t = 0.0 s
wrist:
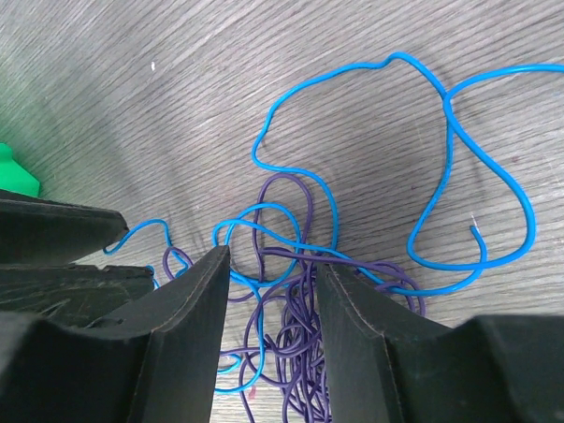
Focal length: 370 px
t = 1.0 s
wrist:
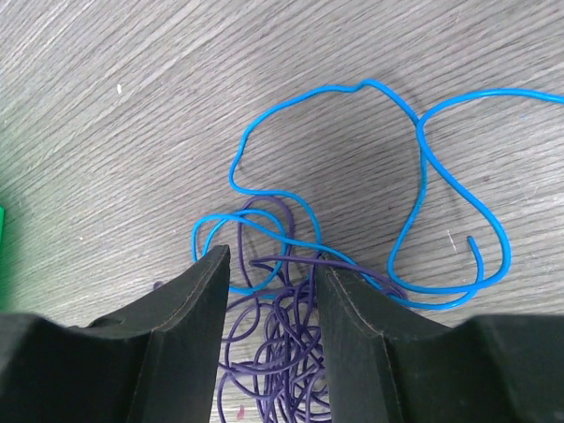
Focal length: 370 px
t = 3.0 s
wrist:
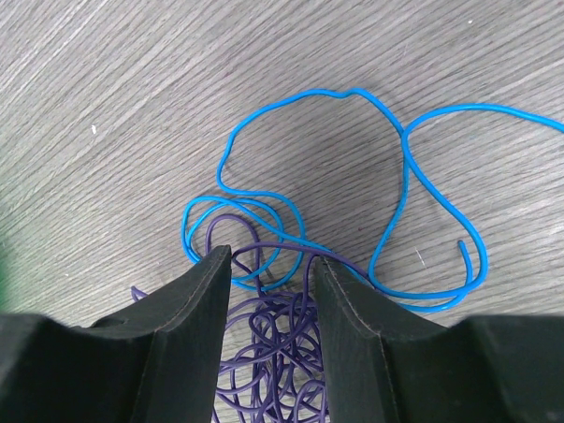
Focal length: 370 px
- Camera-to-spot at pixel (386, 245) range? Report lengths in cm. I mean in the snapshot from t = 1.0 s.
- Around 14.2 centimetres.
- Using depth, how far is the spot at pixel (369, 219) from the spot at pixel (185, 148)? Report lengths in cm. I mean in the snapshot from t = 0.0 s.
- Roughly 9.6 centimetres in a straight line.
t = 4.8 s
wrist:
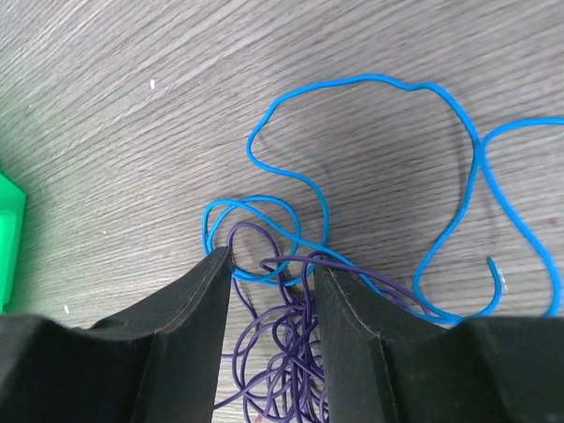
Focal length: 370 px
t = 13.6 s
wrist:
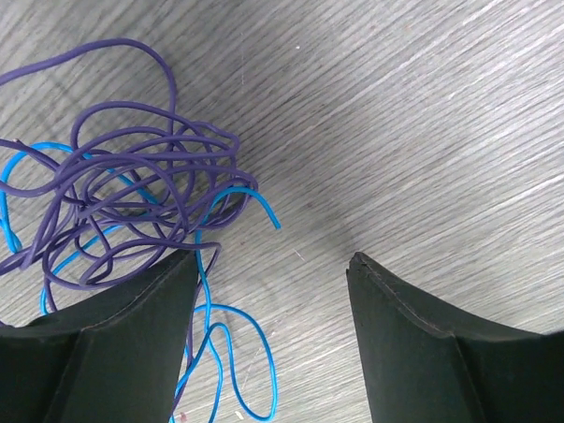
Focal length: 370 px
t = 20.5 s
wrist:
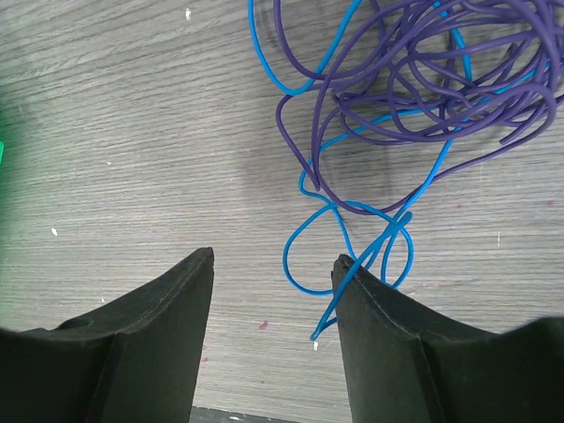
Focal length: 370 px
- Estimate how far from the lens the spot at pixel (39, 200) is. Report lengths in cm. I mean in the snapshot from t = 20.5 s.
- I'd say 22.4 centimetres.
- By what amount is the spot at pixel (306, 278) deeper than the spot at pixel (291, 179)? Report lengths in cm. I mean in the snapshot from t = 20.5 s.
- Looks like 3.1 centimetres.
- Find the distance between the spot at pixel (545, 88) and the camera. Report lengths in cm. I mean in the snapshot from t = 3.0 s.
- The camera is 11.3 centimetres from the spot at pixel (545, 88).
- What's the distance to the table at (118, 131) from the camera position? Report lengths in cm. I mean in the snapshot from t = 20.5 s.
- 18.1 centimetres or so.
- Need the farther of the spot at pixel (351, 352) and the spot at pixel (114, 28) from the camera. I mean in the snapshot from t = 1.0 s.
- Farther: the spot at pixel (114, 28)
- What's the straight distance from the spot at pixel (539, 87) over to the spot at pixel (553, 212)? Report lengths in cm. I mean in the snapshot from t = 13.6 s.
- ~5.2 centimetres
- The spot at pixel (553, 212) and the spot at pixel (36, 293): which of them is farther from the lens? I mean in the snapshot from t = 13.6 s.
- The spot at pixel (36, 293), it's more distant.
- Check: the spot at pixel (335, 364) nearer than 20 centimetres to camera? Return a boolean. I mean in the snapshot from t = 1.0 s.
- True
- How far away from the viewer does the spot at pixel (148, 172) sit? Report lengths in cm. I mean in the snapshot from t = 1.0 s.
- The spot at pixel (148, 172) sits about 17.9 centimetres away.
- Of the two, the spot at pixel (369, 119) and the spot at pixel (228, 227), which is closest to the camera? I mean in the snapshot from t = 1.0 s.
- The spot at pixel (369, 119) is in front.
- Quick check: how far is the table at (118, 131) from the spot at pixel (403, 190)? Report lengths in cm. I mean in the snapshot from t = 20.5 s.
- About 13.9 centimetres.
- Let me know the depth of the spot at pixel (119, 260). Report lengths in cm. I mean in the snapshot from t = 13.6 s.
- Its depth is about 15.5 centimetres.
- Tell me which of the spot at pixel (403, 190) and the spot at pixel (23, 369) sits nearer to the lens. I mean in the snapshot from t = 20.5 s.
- Should be the spot at pixel (23, 369).
